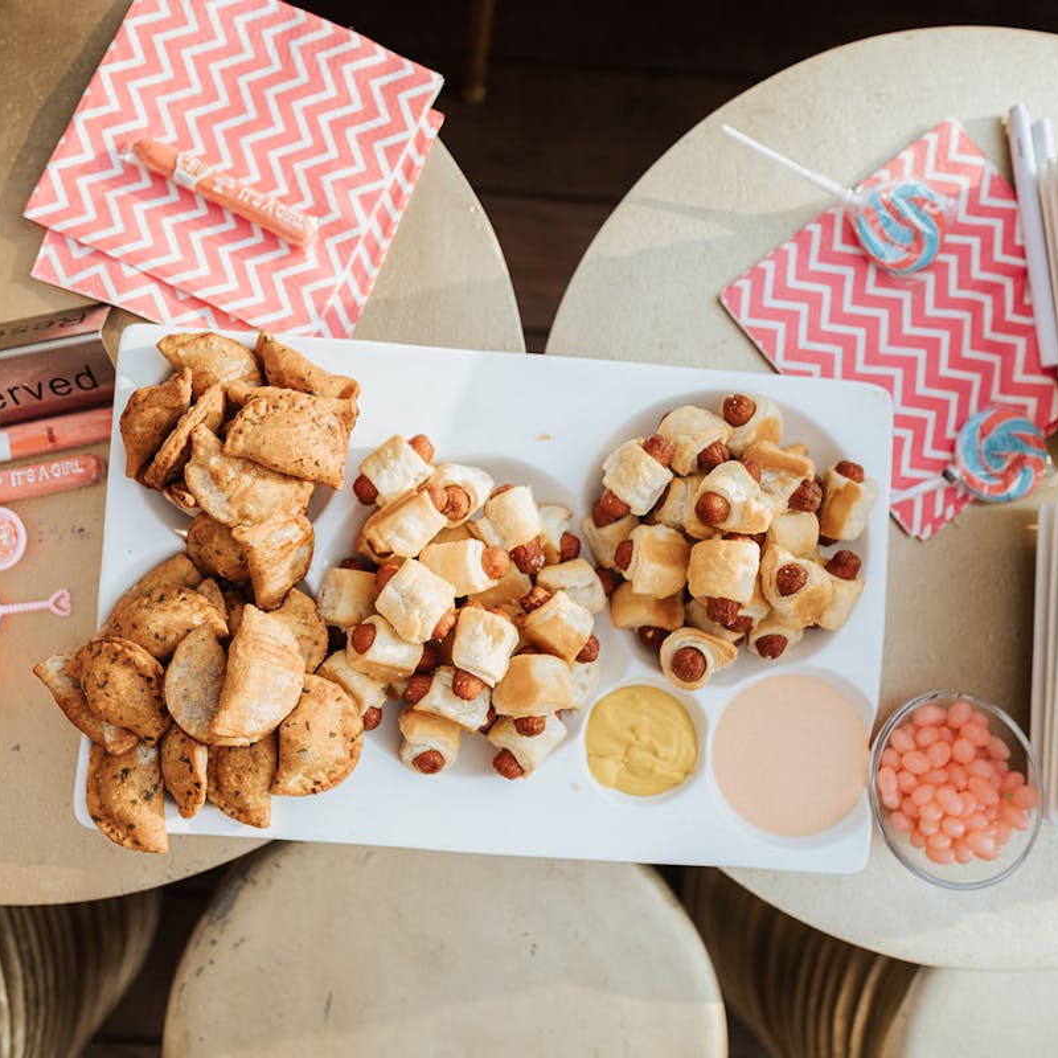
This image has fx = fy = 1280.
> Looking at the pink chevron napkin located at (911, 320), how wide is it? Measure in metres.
Approximately 0.185m.
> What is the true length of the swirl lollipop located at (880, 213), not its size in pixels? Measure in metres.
Around 0.135m, longest side.
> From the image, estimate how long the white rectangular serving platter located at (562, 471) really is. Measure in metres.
Somewhere around 0.404m.
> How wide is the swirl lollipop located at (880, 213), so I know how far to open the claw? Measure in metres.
My estimate is 0.043m.
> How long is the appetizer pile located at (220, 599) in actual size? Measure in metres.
0.245m end to end.
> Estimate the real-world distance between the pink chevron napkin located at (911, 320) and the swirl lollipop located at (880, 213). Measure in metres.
It's about 0.061m.
